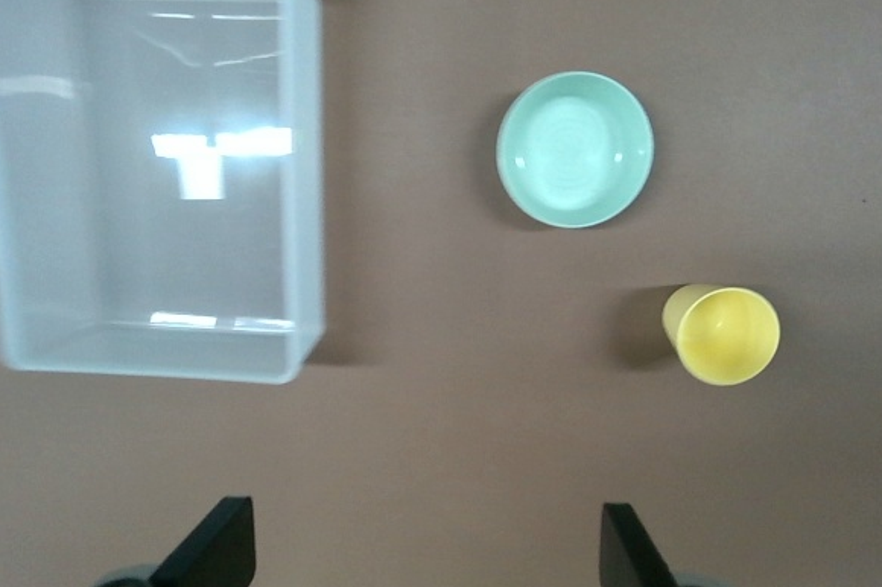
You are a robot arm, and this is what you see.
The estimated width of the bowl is 125 mm.
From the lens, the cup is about 491 mm away.
